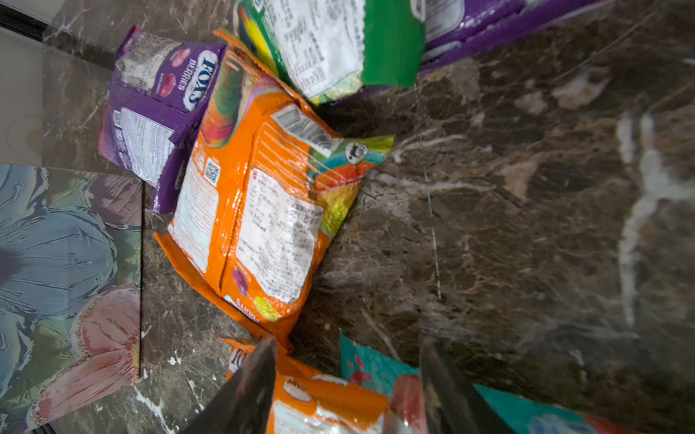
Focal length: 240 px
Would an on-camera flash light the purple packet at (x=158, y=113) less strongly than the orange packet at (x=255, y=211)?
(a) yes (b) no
a
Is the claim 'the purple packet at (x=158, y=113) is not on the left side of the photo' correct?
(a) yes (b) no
b
